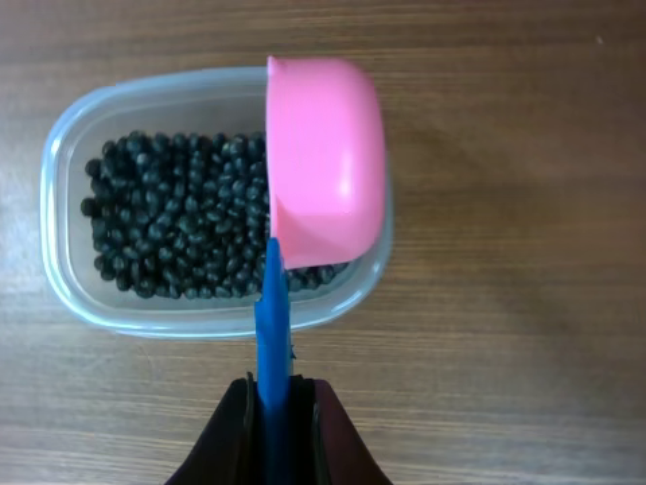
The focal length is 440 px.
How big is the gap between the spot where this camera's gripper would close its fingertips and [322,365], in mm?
168

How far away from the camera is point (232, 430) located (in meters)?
0.068

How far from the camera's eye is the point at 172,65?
27.3cm

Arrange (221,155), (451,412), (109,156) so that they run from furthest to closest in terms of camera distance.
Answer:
(451,412) > (221,155) > (109,156)

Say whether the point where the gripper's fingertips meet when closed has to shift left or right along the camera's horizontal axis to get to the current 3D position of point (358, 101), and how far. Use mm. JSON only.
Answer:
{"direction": "right", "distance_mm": 19}

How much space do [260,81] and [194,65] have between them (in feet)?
0.333

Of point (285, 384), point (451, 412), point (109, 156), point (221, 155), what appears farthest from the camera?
point (451, 412)

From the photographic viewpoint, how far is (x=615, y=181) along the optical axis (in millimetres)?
267

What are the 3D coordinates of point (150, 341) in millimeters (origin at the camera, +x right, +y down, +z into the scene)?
(-106, 61, 258)

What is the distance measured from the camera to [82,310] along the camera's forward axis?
18.7cm

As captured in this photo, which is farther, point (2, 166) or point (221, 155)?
point (2, 166)

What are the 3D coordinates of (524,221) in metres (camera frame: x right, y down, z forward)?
(0.116, -0.012, 0.265)

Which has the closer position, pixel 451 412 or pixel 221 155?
pixel 221 155

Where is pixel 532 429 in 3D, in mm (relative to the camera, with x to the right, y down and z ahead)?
(117, 105, 255)

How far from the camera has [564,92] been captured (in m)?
0.272

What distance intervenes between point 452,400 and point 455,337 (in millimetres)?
36

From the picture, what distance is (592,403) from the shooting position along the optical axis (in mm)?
257

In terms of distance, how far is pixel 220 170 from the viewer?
0.237 m

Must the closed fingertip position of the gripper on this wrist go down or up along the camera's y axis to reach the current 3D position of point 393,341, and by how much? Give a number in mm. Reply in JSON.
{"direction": "down", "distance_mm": 23}

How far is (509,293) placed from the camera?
261mm

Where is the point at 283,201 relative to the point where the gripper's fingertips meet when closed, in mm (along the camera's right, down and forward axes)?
(-3, -47, 32)

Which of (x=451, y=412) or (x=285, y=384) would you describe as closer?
(x=285, y=384)

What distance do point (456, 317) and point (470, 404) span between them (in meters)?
0.050

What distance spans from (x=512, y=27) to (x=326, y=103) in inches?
8.05

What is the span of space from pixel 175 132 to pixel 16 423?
0.678 ft

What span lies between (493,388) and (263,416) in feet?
0.705

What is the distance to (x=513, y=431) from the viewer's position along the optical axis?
255 millimetres
